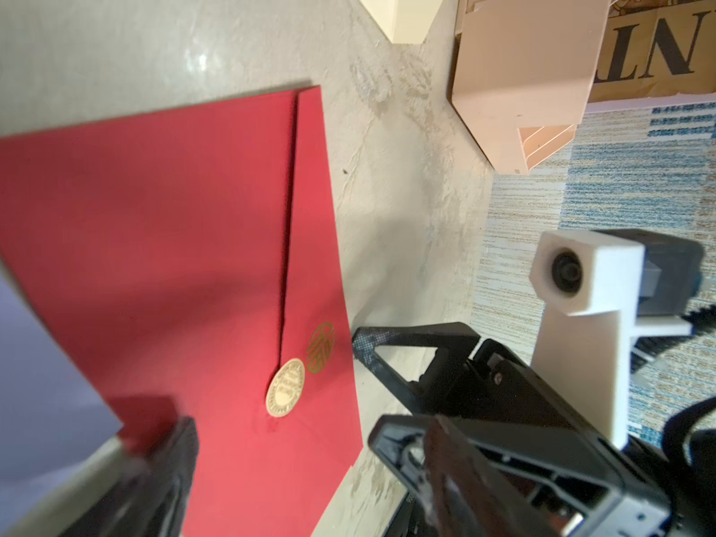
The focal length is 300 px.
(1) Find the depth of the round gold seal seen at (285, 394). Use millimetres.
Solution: 136
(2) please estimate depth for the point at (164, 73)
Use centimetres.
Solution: 7.0
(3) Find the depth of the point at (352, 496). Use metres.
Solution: 0.226
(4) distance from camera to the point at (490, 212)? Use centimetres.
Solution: 60.2
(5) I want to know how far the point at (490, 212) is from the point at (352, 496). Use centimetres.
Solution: 51.8
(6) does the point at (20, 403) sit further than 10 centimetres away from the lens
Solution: no
